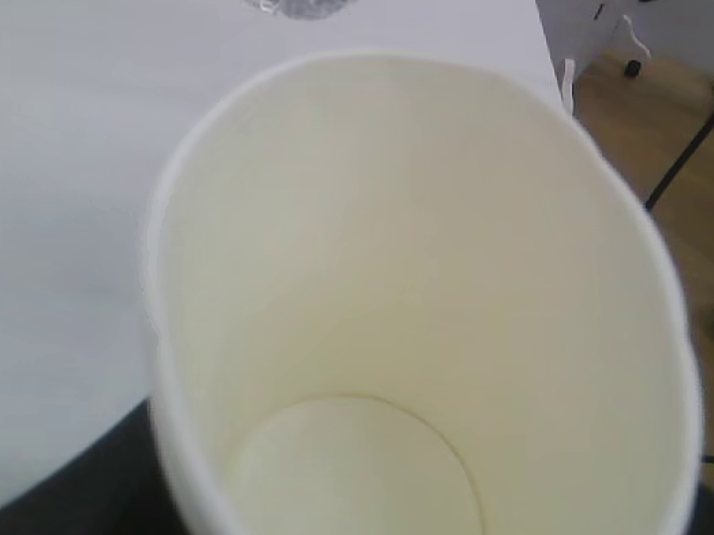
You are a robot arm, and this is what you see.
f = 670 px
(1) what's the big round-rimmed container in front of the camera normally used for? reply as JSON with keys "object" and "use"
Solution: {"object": "cup", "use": "holding drinks"}
(2) From the camera, how far is the wooden floor seen at (638, 160)?
Solution: roughly 162.2 cm
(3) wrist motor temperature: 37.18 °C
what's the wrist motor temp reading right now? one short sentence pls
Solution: The wrist motor temperature is 37.18 °C.
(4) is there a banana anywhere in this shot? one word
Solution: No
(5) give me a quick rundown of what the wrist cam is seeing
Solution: An off-white cup fills most of the view, and the camera is looking down into it; it appears empty. Behind it is a pale, whitish surface with part of a shiny, clear or silvery object at the top edge. Brown floor and a few dark, thin shapes show on the right.
